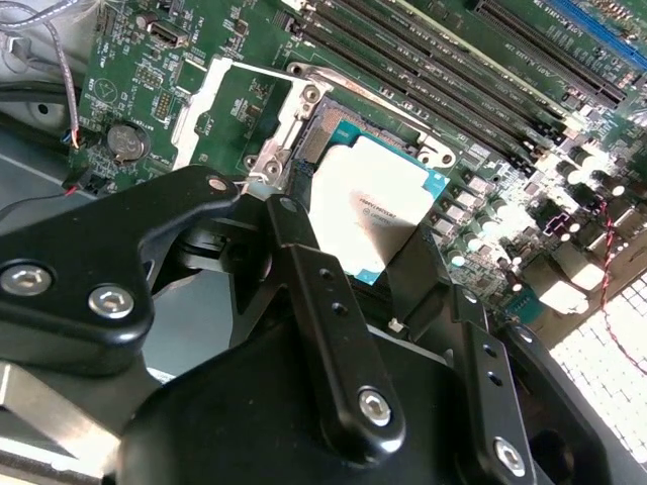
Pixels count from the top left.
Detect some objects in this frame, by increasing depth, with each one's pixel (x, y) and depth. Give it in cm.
blue memory slot: [613, 37]; 18.0 cm
black memory slot: [529, 39]; 18.6 cm
gray wire: [66, 72]; 18.7 cm
black memory slot: [309, 32]; 18.8 cm
black memory slot: [436, 56]; 19.2 cm
black memory slot: [410, 70]; 19.6 cm
green motherboard: [534, 111]; 20.4 cm

